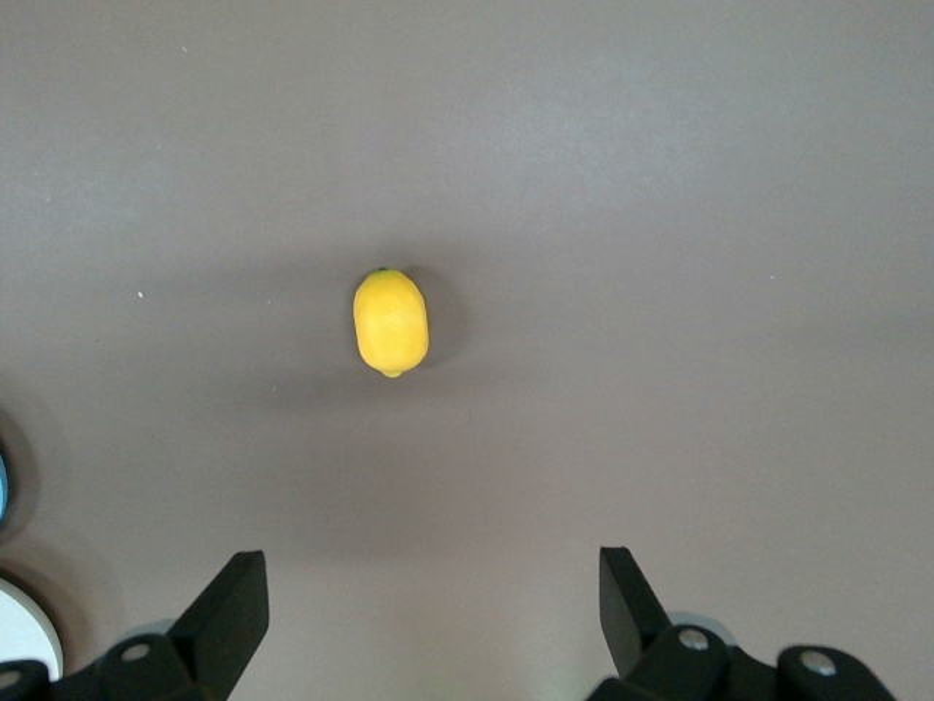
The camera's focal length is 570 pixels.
wondering how long the lemon is
In cm, please. Return JSON.
=> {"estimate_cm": 9.0}
Test: the lemon width greater than 9 centimetres? Return JSON.
=> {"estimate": false}
